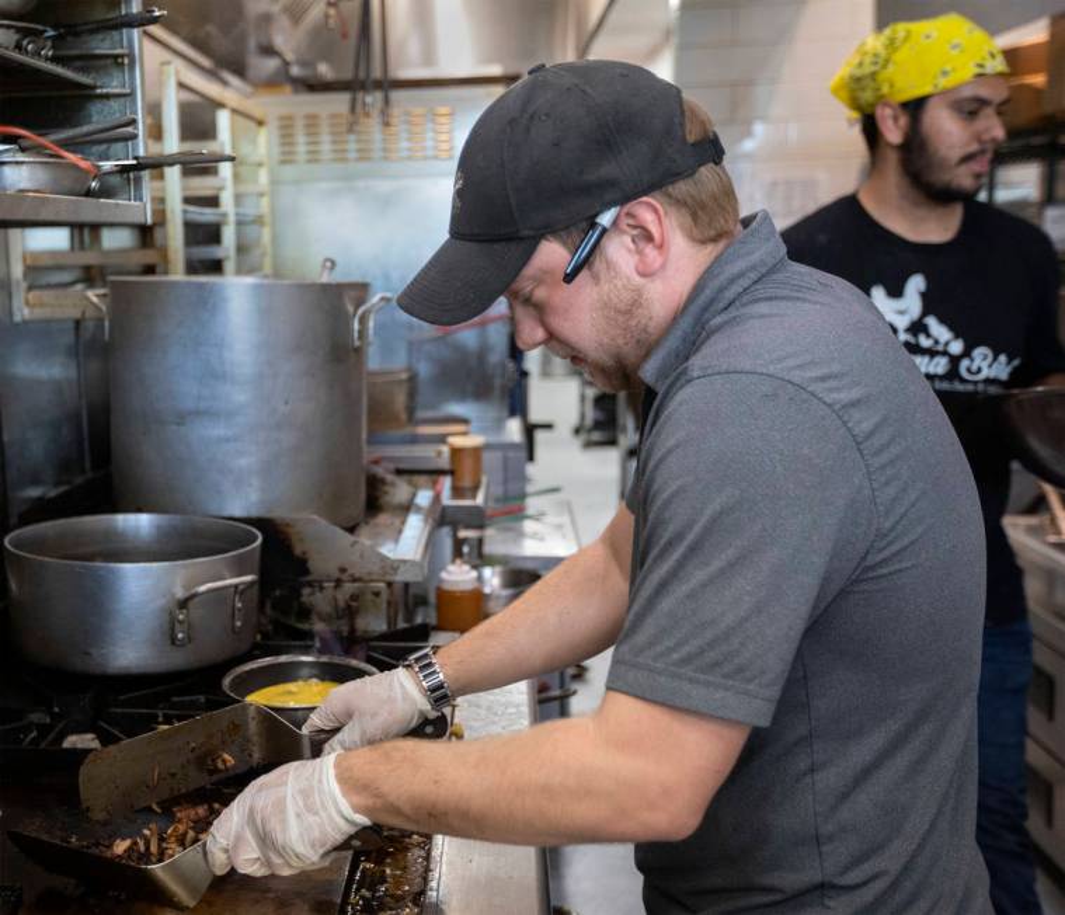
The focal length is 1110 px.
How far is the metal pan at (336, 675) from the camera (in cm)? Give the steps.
Endpoints: (228, 695), (450, 713)
Physical span ≈ 33.2 cm
Span in the image = √((450 - 228)² + (713 - 695)²) = 223 px
Distance = focal length · physical span / span in the image = 1110 · 33.2 / 223 = 165.3 cm
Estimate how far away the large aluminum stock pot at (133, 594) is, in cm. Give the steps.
Endpoints: (8, 594), (259, 594)
Physical span ≈ 35.0 cm
Span in the image = 259 - 8 = 251 px
Distance = focal length · physical span / span in the image = 1110 · 35.0 / 251 = 154.8 cm
